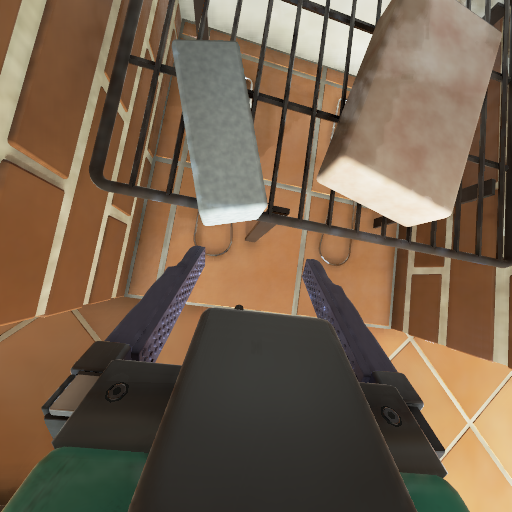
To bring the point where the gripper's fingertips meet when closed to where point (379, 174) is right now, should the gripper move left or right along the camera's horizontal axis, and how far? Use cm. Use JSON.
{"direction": "right", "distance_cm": 9.7}

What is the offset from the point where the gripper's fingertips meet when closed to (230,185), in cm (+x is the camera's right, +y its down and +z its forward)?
(-1.7, -5.4, -2.0)

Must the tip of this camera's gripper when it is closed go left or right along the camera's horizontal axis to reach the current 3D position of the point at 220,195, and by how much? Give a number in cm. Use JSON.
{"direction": "left", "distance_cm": 2.4}

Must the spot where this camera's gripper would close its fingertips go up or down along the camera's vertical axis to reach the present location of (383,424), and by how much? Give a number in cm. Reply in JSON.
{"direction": "down", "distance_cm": 3.6}

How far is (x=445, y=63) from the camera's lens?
0.609 ft

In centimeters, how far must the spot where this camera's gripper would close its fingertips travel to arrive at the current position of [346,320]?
8.4

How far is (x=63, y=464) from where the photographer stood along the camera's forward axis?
0.038 m

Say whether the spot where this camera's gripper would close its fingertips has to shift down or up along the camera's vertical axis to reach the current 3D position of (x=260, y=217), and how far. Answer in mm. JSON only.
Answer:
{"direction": "up", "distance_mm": 40}

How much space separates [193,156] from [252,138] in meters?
0.045

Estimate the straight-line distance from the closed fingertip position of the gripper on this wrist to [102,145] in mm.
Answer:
158

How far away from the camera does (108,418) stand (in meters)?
0.045

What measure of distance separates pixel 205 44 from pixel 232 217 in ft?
0.411

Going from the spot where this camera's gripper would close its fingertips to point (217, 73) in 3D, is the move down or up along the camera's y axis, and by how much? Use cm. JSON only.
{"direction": "up", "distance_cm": 13.7}

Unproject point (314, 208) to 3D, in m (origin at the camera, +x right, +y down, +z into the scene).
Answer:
(0.116, -0.094, 0.421)

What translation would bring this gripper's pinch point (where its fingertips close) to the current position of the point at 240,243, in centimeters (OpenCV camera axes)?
(-2.8, -2.8, 22.1)

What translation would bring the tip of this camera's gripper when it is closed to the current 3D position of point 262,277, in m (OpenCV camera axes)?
(0.013, 0.035, 0.223)

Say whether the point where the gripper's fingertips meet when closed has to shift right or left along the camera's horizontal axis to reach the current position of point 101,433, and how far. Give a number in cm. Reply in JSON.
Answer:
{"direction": "left", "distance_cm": 3.1}

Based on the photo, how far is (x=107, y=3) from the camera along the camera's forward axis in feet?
0.663

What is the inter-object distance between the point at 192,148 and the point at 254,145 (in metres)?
0.044

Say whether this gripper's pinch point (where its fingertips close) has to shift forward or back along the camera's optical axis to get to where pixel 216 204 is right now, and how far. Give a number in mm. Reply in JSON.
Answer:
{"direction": "back", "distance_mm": 23}
